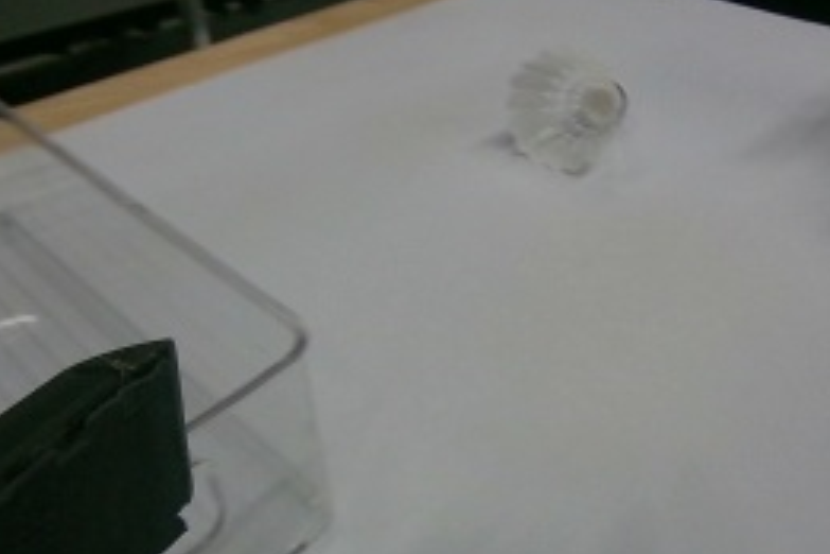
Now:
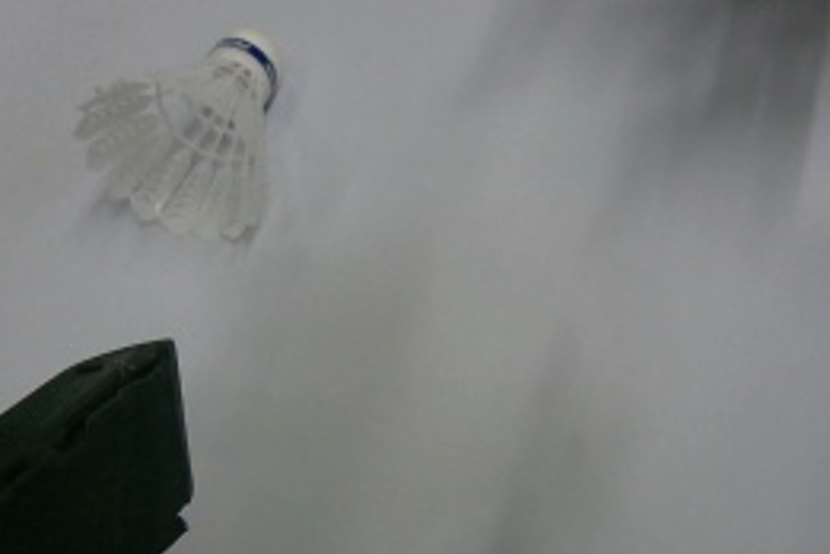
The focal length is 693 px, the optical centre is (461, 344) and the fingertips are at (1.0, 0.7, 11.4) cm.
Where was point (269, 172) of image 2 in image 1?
[604, 153]
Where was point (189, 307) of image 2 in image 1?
[518, 207]
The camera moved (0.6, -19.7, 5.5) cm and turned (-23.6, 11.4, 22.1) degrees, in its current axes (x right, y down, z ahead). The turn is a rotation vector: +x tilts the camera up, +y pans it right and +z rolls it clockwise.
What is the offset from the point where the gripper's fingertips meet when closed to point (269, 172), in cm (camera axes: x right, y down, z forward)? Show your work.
Match in image 1: (604, 153)
Lens distortion: small
Corrected for the turn = (604, 153) rotated by (23.6, -11.4, -22.1) degrees = (318, -231)
Parallax in y = -231 - 172 = -403 px
Pixels from centre = -231 - 344 = -575 px
Depth = (focal length * move down - pixels from centre * move ahead) / parallax = (693 * (-19.7) - (-575) * 5.5) / (-403) = (-13652.1 - (-3162.5)) / (-403) = -10489.6 / (-403) = 26.0 cm
Right of the camera = (x - centre x) * depth / focal length = (269 - 461) * 26.0 / 693 = -7.2 cm
Down from the camera = (y - centre y) * depth / focal length = (172 - 344) * 26.0 / 693 = -6.5 cm
From the fingertips = (right, down, depth) - fingertips = (-7.2, -6.5, 26.0) - (1.0, 0.7, 11.4) = (-8.2, -7.2, 14.6) cm
Is that point where the fingertips would close? no
